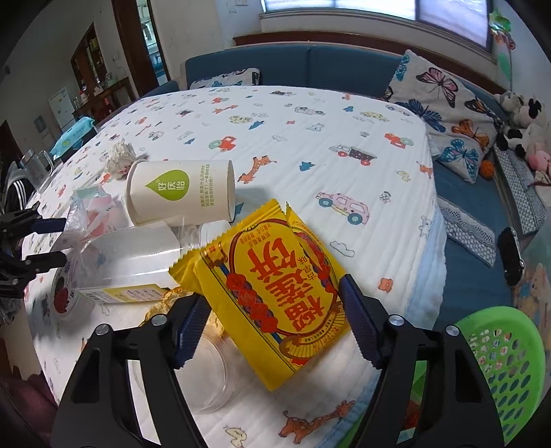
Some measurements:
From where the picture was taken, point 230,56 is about 107.2 cm away.
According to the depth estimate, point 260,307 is 9.5 cm from the camera.
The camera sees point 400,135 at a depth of 25.6 cm.
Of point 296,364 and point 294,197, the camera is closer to point 296,364.
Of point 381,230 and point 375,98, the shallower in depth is point 381,230.
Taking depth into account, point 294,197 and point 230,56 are 143.1 cm apart.
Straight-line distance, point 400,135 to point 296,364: 31.1 cm.
